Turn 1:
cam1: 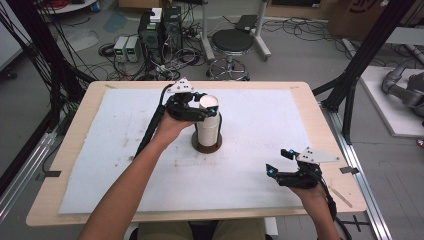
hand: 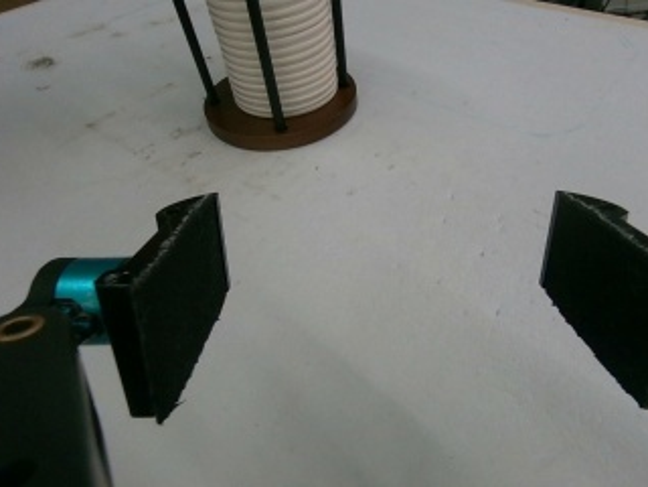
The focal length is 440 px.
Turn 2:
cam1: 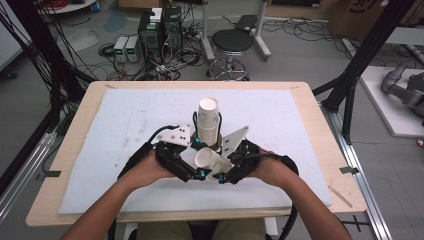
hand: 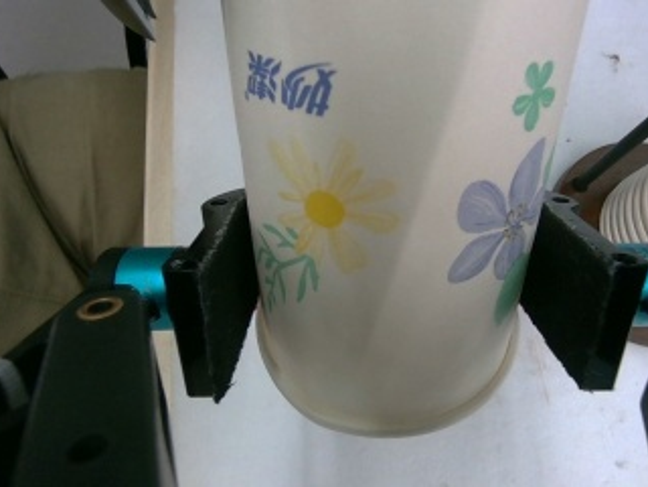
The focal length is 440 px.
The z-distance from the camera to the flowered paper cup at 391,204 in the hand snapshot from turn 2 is 6.8cm.
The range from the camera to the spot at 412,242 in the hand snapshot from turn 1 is 21.7cm.
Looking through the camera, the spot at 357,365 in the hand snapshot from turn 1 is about 17.6cm away.
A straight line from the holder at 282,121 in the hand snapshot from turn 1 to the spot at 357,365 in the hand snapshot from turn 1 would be 16.2cm long.
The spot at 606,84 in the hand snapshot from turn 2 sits 25.2cm from the camera.
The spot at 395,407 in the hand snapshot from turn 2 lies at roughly 9.0cm from the camera.
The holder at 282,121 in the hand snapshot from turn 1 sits 27.3cm from the camera.
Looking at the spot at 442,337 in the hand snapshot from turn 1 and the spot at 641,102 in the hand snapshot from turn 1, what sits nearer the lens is the spot at 442,337 in the hand snapshot from turn 1.
